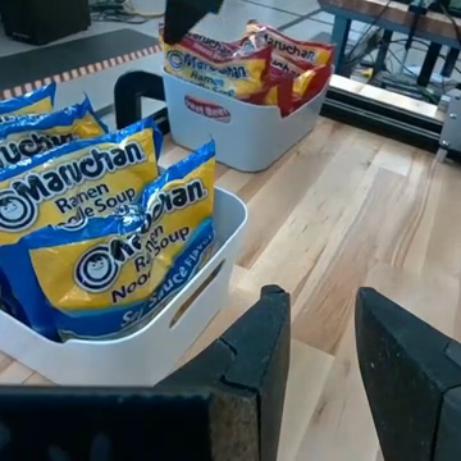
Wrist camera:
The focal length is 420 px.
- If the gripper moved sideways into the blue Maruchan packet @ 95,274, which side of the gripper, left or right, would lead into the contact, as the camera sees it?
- Left.
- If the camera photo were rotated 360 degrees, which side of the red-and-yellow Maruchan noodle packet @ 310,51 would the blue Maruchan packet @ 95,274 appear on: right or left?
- Left.
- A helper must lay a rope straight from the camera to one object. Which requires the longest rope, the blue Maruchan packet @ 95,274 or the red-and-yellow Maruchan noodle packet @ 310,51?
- The red-and-yellow Maruchan noodle packet.
